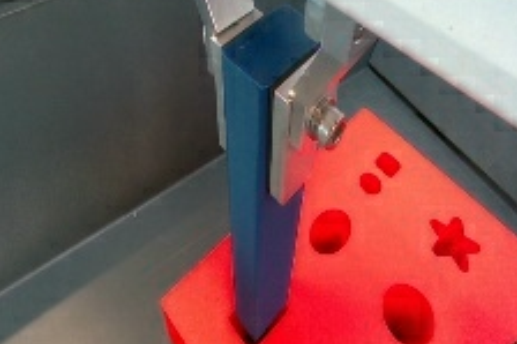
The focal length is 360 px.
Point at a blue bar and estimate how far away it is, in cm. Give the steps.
Pixel: (264, 232)
Endpoints: (270, 15), (270, 326)
Span in pixels = 326 - 15 = 311 px
Physical span ≈ 14.7 cm
Depth = focal length × physical span / span in pixels = 360 × 14.7 / 311 = 17.0 cm
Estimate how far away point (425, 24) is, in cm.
6.8
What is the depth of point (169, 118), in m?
0.315
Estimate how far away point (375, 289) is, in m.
0.251
